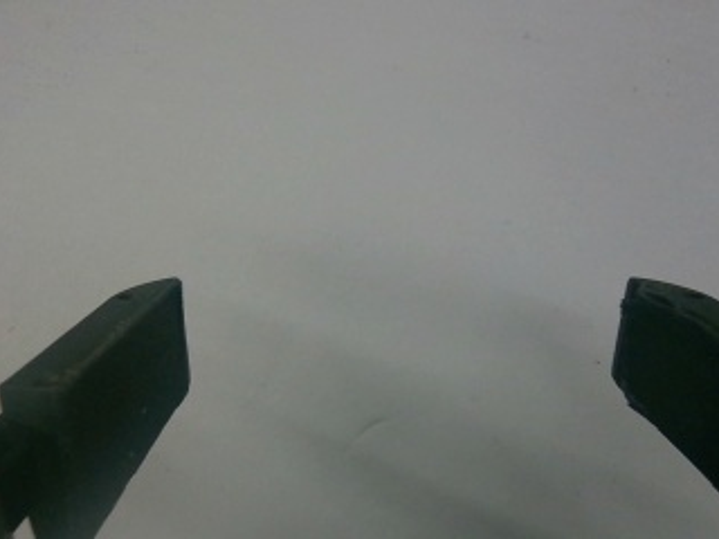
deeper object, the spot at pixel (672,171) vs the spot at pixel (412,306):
The spot at pixel (672,171)
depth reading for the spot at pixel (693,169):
17.6 cm
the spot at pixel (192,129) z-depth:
20.6 cm
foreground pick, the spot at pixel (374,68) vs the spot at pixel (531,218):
The spot at pixel (531,218)
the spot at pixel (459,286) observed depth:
15.5 cm
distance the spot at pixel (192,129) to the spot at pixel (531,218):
14.2 cm
